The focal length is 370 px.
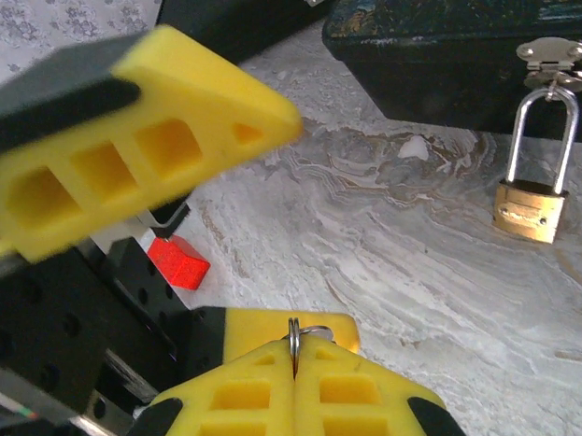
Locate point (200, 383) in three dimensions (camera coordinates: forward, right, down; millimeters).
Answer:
(69, -17, 32)

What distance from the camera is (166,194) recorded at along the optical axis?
0.239ft

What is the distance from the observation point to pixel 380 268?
23.6cm

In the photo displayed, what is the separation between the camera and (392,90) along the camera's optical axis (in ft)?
0.740

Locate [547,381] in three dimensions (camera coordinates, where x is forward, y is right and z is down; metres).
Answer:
(0.167, 0.119, 0.076)

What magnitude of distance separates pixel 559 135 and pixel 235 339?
196 millimetres

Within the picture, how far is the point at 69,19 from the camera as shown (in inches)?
22.36

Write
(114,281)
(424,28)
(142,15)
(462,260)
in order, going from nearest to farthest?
1. (114,281)
2. (424,28)
3. (462,260)
4. (142,15)

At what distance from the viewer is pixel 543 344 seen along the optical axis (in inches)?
6.79

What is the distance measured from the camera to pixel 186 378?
0.491 feet

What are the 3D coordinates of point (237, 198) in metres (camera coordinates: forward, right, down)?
(0.346, -0.050, -0.019)

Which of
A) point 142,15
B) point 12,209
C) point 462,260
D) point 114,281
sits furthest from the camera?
point 142,15

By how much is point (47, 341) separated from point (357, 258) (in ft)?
0.622

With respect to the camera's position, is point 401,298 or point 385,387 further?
point 401,298

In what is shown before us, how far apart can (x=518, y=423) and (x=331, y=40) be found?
218 mm

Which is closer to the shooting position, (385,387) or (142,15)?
(385,387)

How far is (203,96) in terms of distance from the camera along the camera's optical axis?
6.6 cm

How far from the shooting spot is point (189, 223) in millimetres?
380

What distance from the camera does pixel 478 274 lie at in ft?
0.655

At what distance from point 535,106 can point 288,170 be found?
186 millimetres

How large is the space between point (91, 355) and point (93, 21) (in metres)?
0.659

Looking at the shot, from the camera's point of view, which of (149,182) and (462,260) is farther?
(462,260)

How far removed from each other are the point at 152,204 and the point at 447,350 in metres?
0.183
